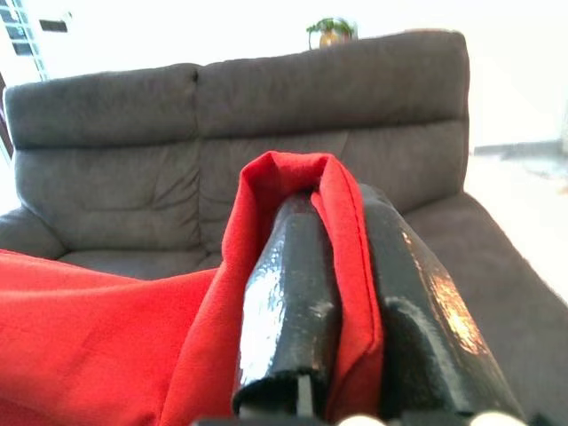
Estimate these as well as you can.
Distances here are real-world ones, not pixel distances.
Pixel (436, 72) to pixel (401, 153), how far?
20.0 cm
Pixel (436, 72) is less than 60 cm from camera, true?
no
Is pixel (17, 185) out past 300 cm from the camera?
no
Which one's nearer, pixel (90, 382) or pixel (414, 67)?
pixel (90, 382)
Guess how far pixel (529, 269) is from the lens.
60.8 cm
